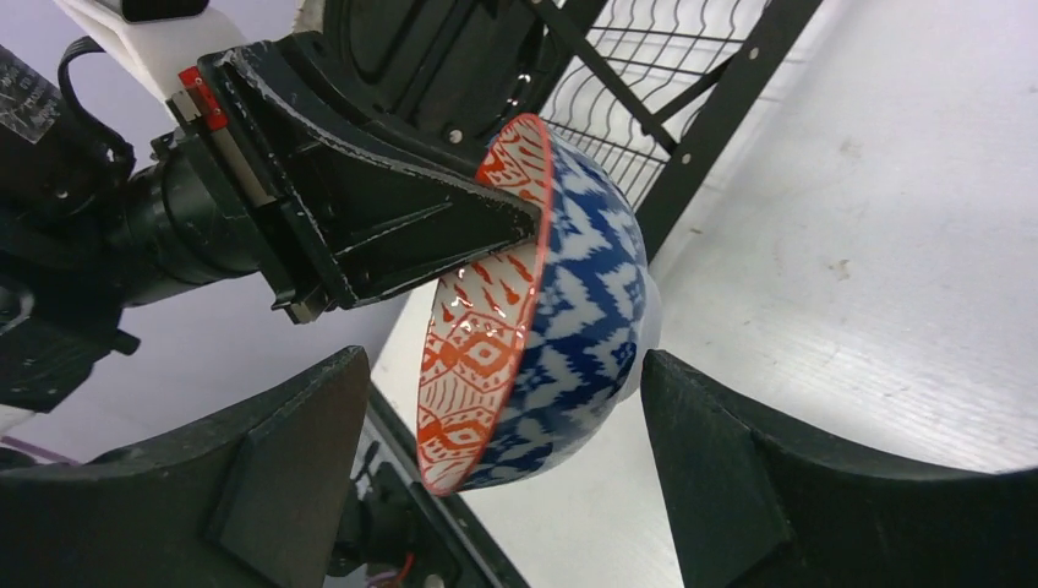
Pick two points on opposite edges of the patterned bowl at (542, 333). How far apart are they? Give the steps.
Physical size ≈ 8.8 cm
Edges: (486, 487), (599, 168)
Apparent size = √((599 - 486)² + (487 - 168)²) = 338 px
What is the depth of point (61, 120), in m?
0.194
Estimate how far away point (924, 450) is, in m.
0.307
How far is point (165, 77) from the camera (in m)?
0.175
